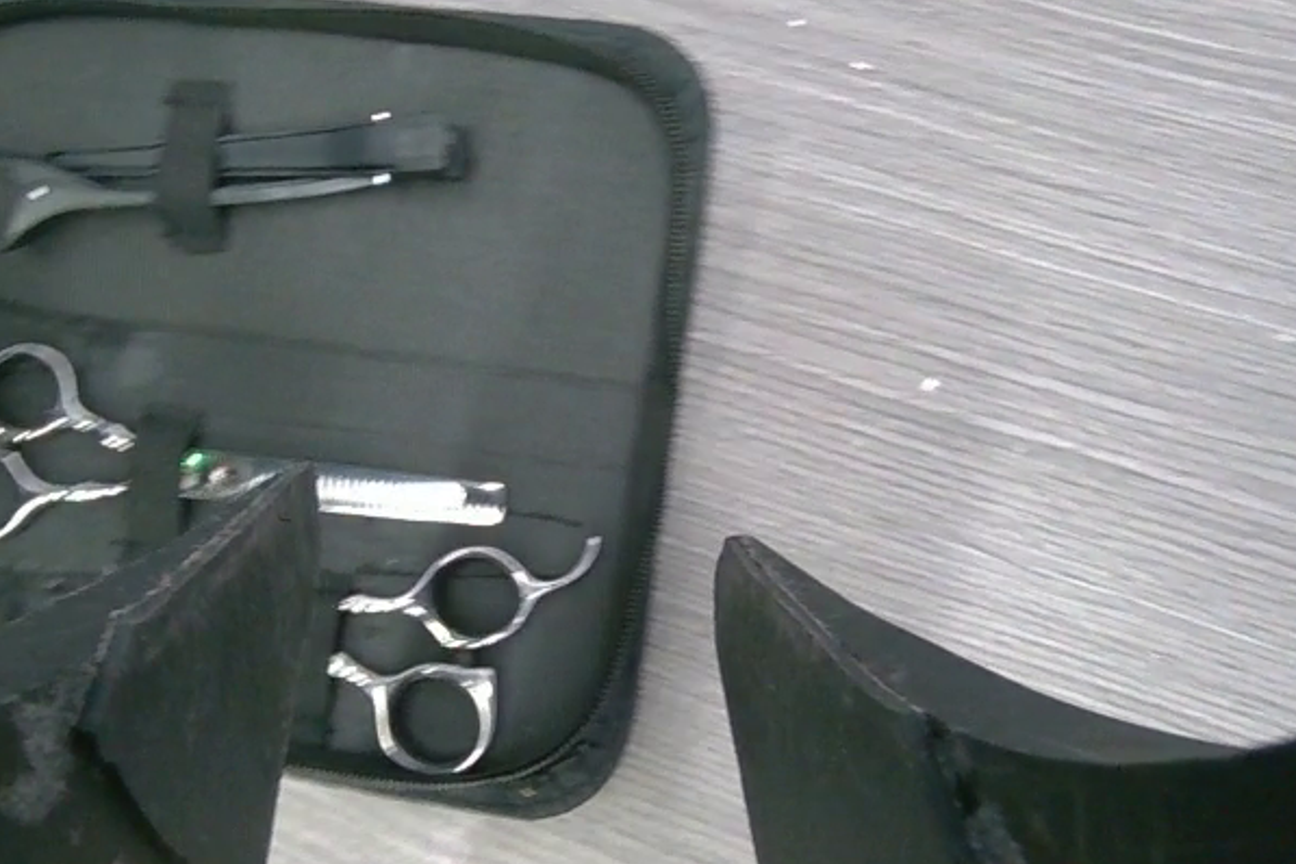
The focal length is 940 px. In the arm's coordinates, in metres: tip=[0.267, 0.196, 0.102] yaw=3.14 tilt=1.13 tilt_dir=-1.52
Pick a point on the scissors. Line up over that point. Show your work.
Scissors: pixel (220, 474)
Where the gripper would land: (548, 593)
Gap right in the picture ≈ -0.084 m
Gap up in the picture ≈ 0.031 m
Picture right, in the arm's axes = (cos(yaw), sin(yaw)) = (cos(3.14), sin(3.14)) = (-1.000, 0.002)
Picture up, in the arm's axes = (-sin(yaw), cos(yaw)) = (-0.002, -1.000)
Move = gap right × picture right + gap up × picture up = -0.084 × (-1.000, 0.002) + 0.031 × (-0.002, -1.000) = (0.084, -0.031) m
Goal = tip + move = (0.267, 0.196) + (0.084, -0.031) = (0.351, 0.165) m
Distance to move = √(0.084² + (-0.031)²) = 0.090 m
Already lined up (within 0.02 m)? 0.090 ≥ 0.02, so no
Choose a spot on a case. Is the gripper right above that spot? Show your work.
Case: pixel (424, 326)
Where the gripper would land: (548, 593)
Gap right in the picture ≈ -0.032 m
Gap up in the picture ≈ 0.071 m
Picture right, in the arm's axes = (cos(yaw), sin(yaw)) = (cos(3.14), sin(3.14)) = (-1.000, 0.002)
Picture up, in the arm's axes = (-sin(yaw), cos(yaw)) = (-0.002, -1.000)
Move = gap right × picture right + gap up × picture up = -0.032 × (-1.000, 0.002) + 0.071 × (-0.002, -1.000) = (0.032, -0.071) m
Goal = tip + move = (0.267, 0.196) + (0.032, -0.071) = (0.299, 0.125) m
Distance to move = √(0.032² + (-0.071)²) = 0.078 m
Lined up (within 0.02 m)? 0.078 ≥ 0.02, so no
